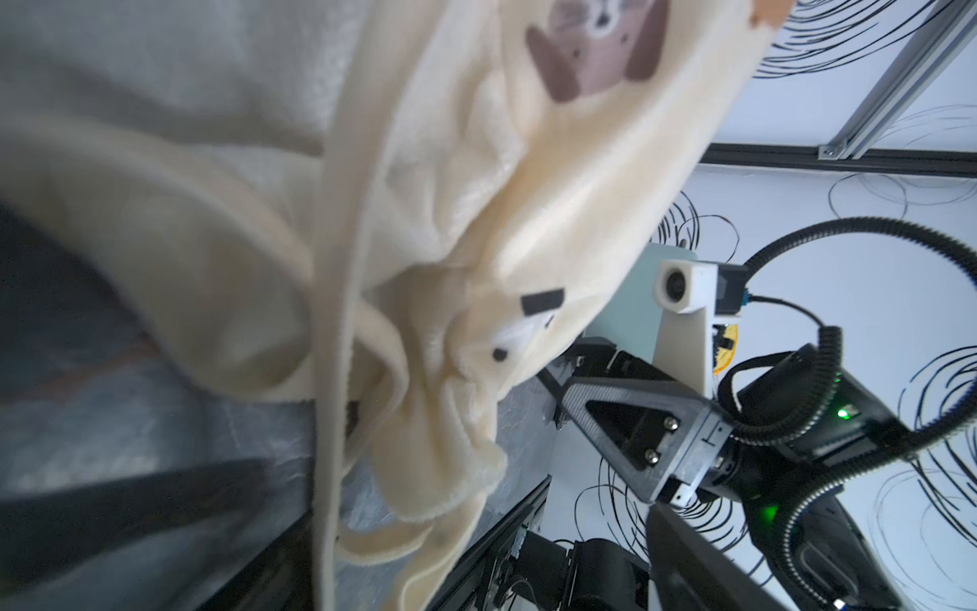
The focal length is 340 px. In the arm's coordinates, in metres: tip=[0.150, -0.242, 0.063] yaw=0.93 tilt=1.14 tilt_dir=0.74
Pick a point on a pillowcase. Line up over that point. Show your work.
Pillowcase: at (527, 200)
Spot straight below the gripper: (440, 475)
Gap right in the picture: about 0.035 m
Gap up in the picture: about 0.067 m
Picture right, in the arm's axes = (cos(yaw), sin(yaw)) = (cos(0.93), sin(0.93)) = (0.598, 0.802)
Picture up, in the arm's axes = (-sin(yaw), cos(yaw)) = (-0.802, 0.598)
Move = gap right * picture right + gap up * picture up = 0.035 * (0.598, 0.802) + 0.067 * (-0.802, 0.598) = (-0.033, 0.068) m
New position = tip + move = (0.150, -0.242) + (-0.033, 0.068) = (0.117, -0.174) m
Distance to move = sqrt((-0.033)^2 + 0.068^2) = 0.076 m
Lined up to begin with (within 0.02 m)? 0.076 >= 0.02, so no
